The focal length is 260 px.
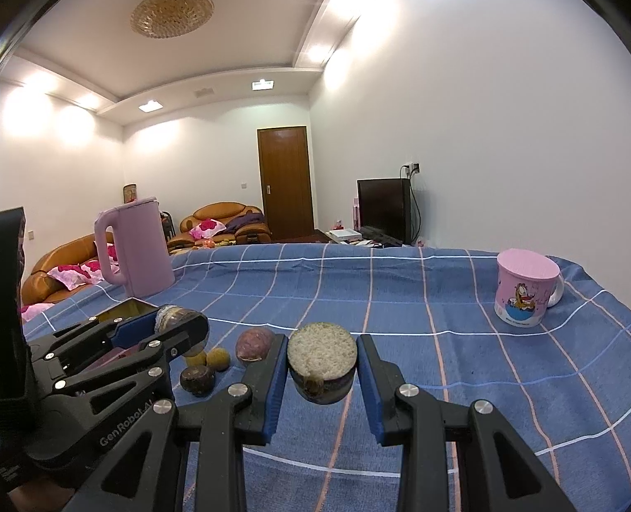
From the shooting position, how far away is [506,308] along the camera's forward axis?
0.27m

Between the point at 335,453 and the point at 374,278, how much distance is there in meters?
0.31

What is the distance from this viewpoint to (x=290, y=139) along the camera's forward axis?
4.25 m

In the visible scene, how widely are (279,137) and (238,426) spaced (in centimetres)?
471.8

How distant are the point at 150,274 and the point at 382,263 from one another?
1.614 feet

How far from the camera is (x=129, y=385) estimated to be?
0.08 metres

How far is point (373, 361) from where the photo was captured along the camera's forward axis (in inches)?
3.57

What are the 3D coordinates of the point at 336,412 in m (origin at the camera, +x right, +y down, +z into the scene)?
(0.017, 0.131, 0.185)

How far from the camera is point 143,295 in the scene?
0.48 metres

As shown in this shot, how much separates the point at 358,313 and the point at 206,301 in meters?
0.27

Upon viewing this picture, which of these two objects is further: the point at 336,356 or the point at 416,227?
the point at 416,227

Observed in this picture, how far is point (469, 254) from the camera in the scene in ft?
1.28

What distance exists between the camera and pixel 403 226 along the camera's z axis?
1634 millimetres

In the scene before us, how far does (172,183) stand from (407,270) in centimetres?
456.8

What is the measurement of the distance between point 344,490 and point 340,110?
329.2 centimetres

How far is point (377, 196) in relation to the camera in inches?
75.21

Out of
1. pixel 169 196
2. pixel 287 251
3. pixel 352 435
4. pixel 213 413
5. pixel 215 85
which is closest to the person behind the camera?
pixel 213 413

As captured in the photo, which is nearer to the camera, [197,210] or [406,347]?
[406,347]

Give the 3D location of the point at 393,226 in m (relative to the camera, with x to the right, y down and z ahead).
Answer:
(0.553, -0.215, 1.751)

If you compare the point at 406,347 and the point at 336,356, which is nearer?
the point at 336,356

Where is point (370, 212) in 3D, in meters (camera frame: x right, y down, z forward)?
(0.456, -0.372, 2.084)

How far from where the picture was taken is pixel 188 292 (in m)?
0.48

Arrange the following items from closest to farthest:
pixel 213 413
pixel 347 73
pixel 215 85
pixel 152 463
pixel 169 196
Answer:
1. pixel 152 463
2. pixel 213 413
3. pixel 347 73
4. pixel 215 85
5. pixel 169 196
